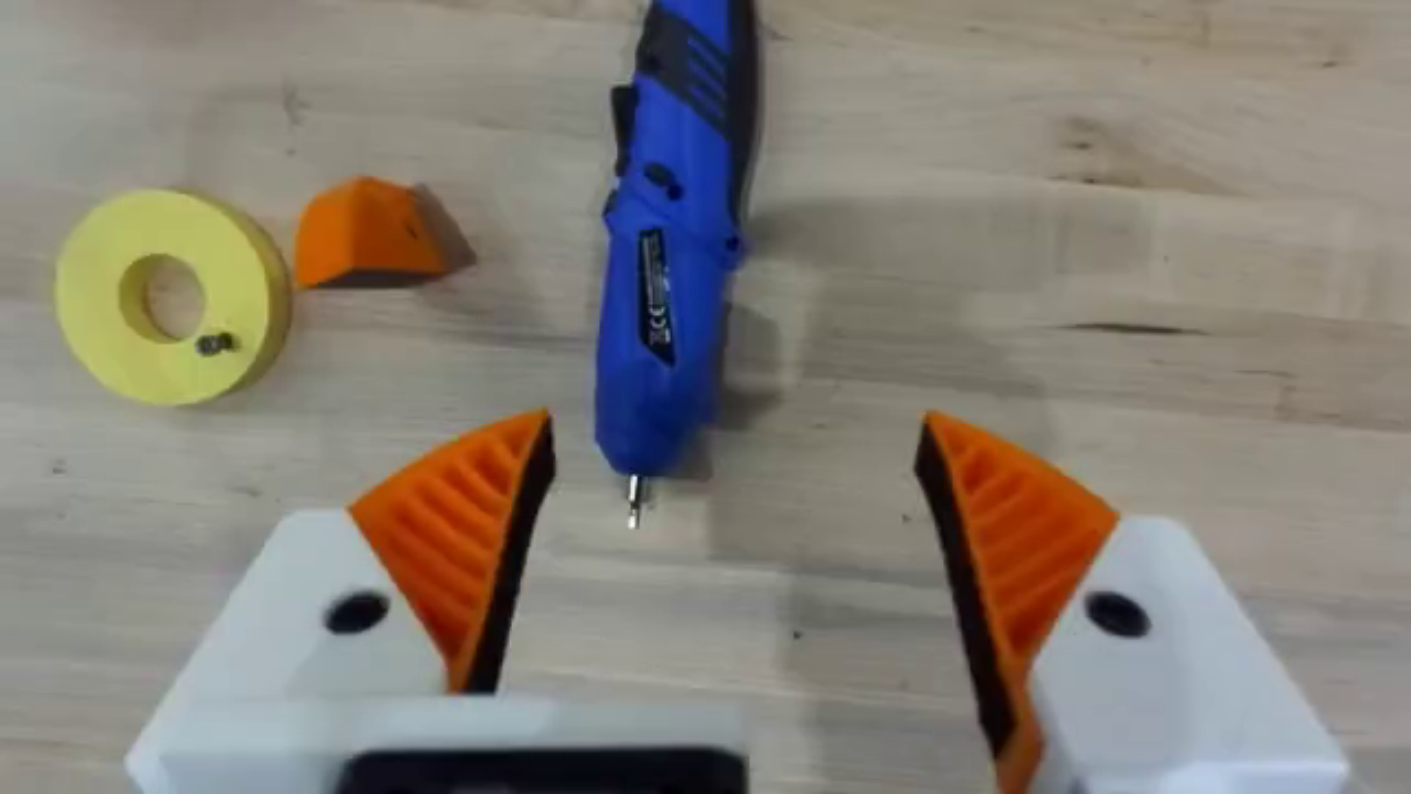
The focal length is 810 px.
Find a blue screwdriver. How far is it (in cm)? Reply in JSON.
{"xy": [688, 100], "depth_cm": 30.2}
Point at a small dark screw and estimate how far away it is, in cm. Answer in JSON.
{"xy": [212, 342], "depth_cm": 32.6}
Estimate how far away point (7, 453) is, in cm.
35.8
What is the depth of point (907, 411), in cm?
35.5
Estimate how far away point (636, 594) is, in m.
0.37
